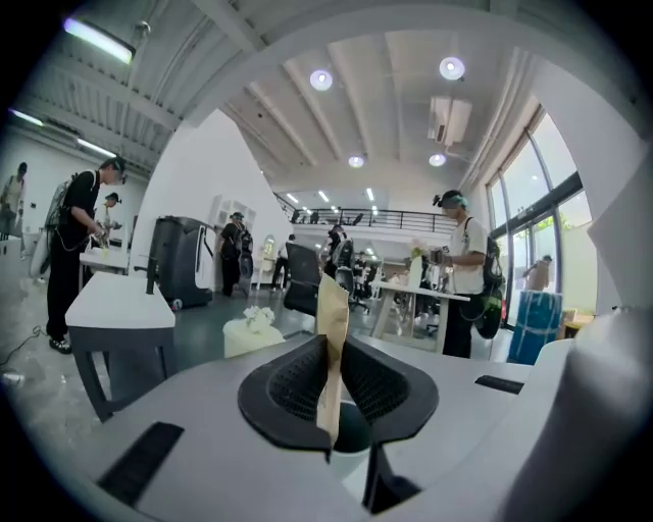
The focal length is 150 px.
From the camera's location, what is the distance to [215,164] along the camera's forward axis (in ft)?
7.539

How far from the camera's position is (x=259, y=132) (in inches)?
184.16

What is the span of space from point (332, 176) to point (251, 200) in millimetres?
4387

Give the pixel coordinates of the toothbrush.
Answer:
(332,305)

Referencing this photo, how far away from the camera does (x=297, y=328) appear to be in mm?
1833

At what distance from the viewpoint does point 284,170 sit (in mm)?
7178

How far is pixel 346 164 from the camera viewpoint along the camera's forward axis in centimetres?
634.3

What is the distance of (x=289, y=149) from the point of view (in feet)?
18.810

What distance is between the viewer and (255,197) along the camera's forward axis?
11.702ft

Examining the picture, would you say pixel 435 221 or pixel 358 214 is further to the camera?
pixel 358 214

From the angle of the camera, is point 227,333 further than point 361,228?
No

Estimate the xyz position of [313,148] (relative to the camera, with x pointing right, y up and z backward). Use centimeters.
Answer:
(-69.0, 486.1, -580.2)

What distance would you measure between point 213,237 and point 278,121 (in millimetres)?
5234

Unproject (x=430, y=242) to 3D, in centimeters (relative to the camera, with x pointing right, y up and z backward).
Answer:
(390.9, 70.4, -536.9)

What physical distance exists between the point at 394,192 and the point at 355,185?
1679mm

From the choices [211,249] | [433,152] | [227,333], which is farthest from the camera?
[433,152]

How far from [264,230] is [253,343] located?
390.0 centimetres

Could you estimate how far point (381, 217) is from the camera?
6253 millimetres
